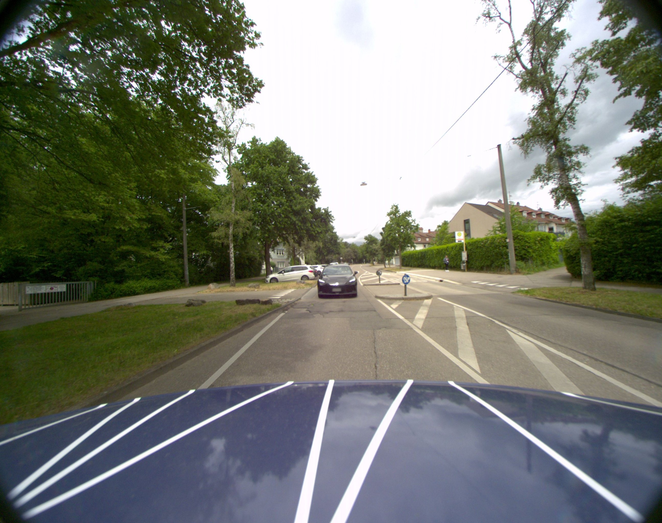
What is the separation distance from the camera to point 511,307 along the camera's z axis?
28.9ft

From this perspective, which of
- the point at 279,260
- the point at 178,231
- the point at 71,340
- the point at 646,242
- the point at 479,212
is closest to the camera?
the point at 71,340

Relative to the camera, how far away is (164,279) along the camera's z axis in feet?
59.3

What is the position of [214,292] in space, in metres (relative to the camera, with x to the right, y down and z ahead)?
(-7.87, 1.86, 15.49)

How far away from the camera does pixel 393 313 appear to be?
8506 mm

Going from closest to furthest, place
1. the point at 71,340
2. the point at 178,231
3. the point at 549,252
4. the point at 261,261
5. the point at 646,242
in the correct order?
the point at 71,340, the point at 646,242, the point at 549,252, the point at 178,231, the point at 261,261

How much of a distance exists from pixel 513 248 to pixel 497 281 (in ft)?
8.21

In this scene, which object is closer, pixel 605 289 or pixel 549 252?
pixel 605 289

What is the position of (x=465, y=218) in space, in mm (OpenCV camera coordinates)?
(26462, -9094, 46150)

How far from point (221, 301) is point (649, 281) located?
18.0 meters

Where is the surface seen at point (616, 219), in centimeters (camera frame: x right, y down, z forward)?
(1145, -179, 938)

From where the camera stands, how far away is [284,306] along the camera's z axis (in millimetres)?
9266

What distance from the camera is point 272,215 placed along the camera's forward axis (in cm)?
1944

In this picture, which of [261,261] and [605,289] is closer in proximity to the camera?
[605,289]

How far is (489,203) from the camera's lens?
160 ft

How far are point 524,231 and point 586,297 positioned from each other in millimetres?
27349

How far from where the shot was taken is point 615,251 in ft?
31.4

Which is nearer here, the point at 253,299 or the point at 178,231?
the point at 253,299

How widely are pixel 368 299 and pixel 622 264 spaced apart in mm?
10510

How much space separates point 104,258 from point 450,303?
21.6 meters

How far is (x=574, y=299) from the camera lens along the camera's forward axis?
27.0 ft

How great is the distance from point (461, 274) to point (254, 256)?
24989mm

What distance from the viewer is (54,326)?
744cm
